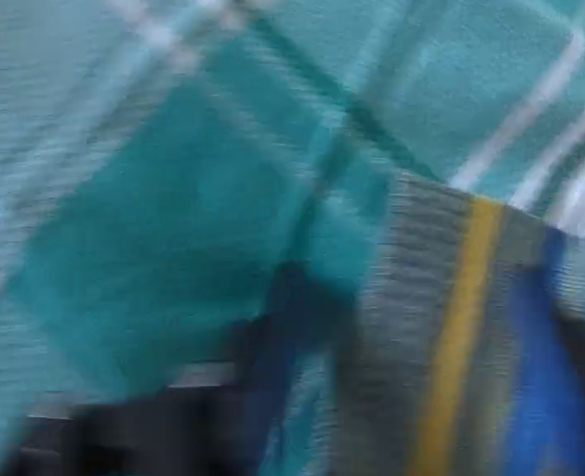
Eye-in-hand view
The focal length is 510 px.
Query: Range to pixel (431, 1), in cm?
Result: about 12.7 centimeters
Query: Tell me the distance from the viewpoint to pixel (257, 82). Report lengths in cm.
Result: about 12.2 centimeters
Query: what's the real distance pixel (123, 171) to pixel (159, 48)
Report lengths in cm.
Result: about 3.2 centimeters
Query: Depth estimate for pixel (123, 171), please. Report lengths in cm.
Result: about 11.4 centimeters
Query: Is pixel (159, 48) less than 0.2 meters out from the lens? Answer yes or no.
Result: yes
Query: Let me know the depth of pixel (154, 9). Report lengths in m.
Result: about 0.118 meters
